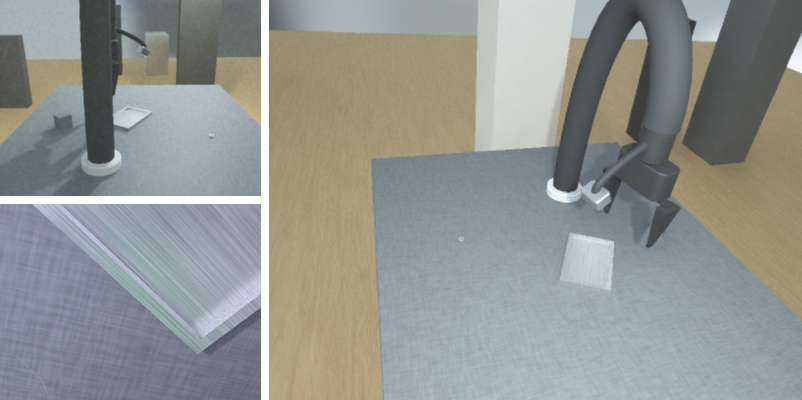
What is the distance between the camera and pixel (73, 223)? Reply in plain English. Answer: Depth: 187 mm.
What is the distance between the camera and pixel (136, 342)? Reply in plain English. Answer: Depth: 238 mm.
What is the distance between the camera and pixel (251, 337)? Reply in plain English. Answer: Depth: 240 mm.
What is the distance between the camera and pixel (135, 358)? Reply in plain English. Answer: Depth: 244 mm.
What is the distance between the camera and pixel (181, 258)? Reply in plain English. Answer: Depth: 208 mm.
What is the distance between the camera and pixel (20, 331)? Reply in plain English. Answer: Depth: 229 mm.
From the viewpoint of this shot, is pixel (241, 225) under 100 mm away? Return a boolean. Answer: False
